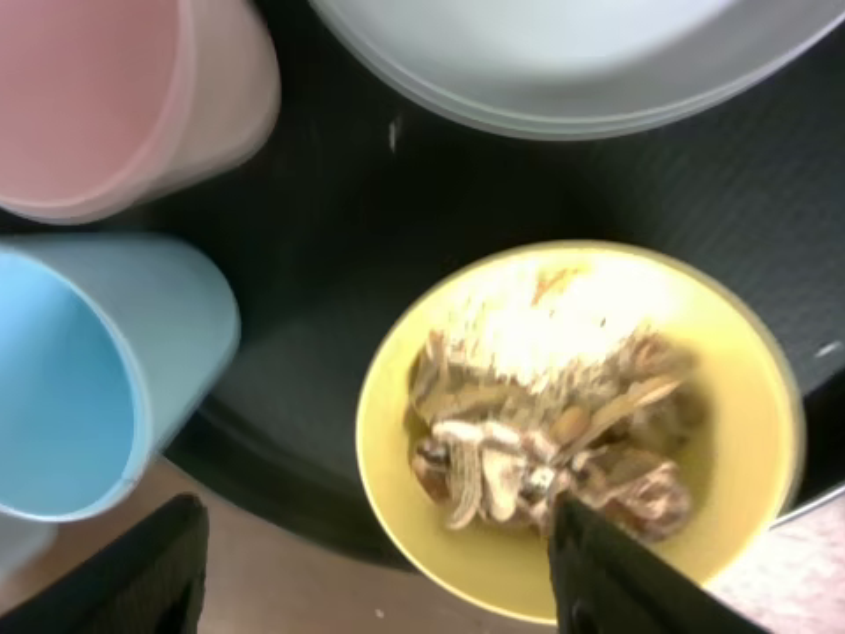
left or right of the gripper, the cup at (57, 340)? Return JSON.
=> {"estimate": "left"}
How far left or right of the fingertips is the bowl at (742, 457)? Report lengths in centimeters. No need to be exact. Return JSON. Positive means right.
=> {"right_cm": 11}
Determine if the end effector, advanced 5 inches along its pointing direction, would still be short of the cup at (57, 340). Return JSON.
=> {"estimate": false}
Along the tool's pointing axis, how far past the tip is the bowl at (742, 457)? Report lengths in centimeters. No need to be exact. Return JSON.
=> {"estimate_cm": 6}
